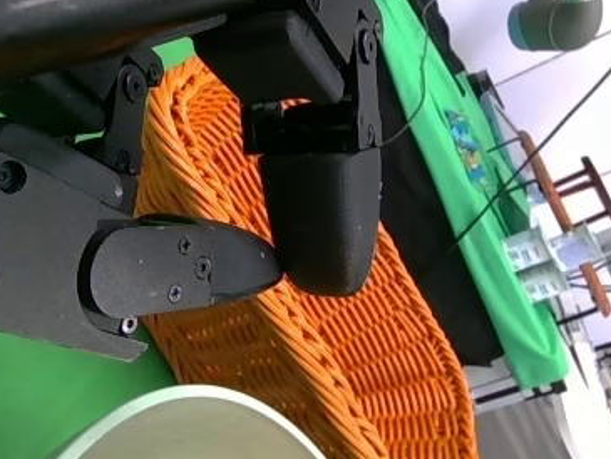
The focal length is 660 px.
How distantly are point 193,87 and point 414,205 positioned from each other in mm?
655

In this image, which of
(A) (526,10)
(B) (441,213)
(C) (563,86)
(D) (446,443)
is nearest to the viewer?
(D) (446,443)

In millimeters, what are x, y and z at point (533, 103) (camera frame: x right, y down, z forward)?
(627, -350, 1809)

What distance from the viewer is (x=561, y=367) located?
951 mm

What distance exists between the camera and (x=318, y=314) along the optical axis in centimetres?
45.0

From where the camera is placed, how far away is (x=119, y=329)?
0.116 meters

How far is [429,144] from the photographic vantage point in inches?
35.36

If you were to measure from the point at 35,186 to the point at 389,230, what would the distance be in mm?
830

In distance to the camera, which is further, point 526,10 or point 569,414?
point 526,10

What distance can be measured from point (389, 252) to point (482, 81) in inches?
48.17

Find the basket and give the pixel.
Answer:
(355, 364)

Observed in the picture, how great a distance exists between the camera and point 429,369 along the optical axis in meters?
0.475

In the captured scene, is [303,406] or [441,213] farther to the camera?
[441,213]

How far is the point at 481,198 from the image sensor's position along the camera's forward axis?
3.140 ft

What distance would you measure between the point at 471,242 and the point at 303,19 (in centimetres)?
84.0

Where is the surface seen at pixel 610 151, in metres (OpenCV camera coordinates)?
(0.812, -0.209, 1.762)

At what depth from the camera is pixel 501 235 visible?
0.981 m

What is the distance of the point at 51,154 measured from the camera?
3.99 inches
